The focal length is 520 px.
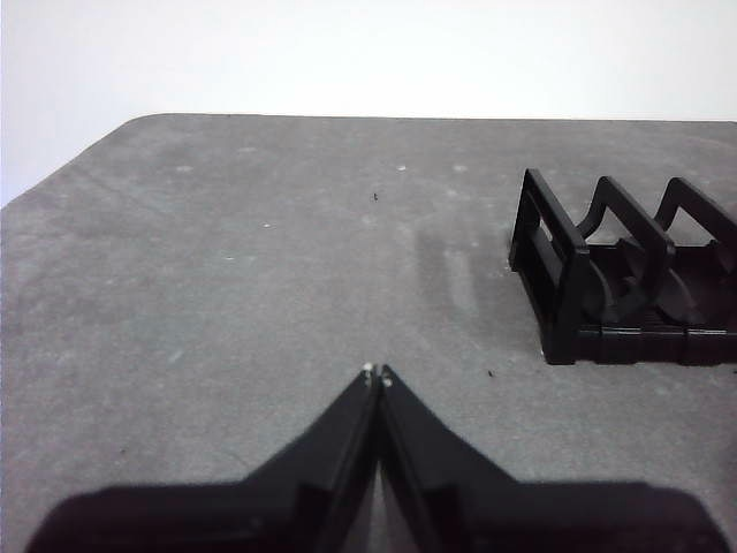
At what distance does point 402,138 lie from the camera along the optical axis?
0.664 m

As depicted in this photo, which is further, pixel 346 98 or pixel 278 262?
pixel 346 98

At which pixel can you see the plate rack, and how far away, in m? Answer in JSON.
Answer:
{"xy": [622, 277], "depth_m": 0.373}

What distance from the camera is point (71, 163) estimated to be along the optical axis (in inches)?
22.58

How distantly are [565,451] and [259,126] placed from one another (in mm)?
580

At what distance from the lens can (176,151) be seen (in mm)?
610

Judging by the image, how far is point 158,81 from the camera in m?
0.715

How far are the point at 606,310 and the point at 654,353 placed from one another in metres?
0.038

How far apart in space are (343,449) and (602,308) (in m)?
0.264

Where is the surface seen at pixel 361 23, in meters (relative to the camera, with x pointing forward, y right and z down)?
(0.687, -0.021, -0.332)

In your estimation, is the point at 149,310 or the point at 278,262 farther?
the point at 278,262

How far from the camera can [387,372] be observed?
5.13 inches

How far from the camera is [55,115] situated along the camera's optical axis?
0.729 m

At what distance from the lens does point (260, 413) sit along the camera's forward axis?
0.274m

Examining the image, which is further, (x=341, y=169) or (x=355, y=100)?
(x=355, y=100)

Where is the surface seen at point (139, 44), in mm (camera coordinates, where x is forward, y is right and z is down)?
(690, -311, -306)

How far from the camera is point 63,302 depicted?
0.355 meters

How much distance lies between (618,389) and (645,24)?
59.9 cm
